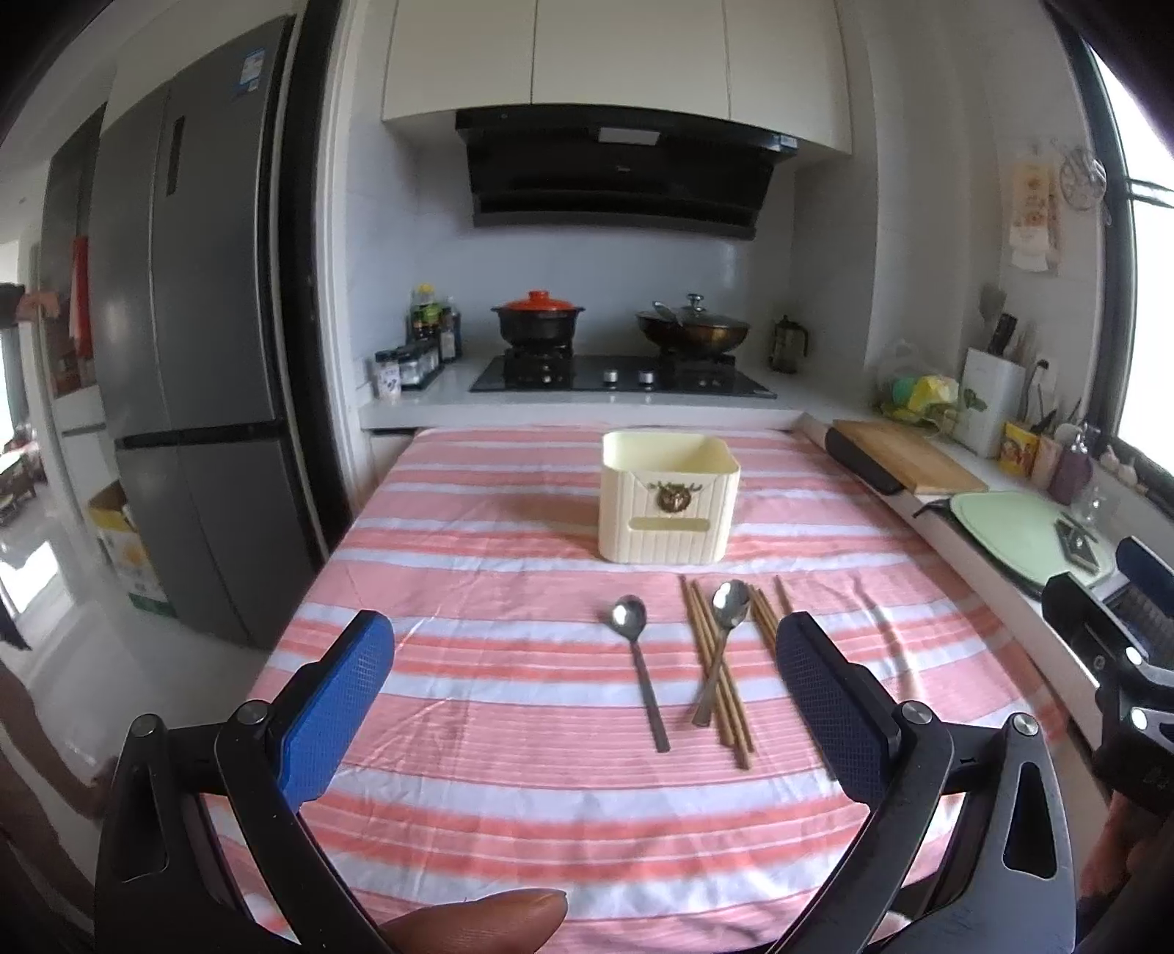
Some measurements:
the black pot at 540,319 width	20.2 cm
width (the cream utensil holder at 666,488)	15.8 cm
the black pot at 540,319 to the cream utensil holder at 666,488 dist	75.9 cm
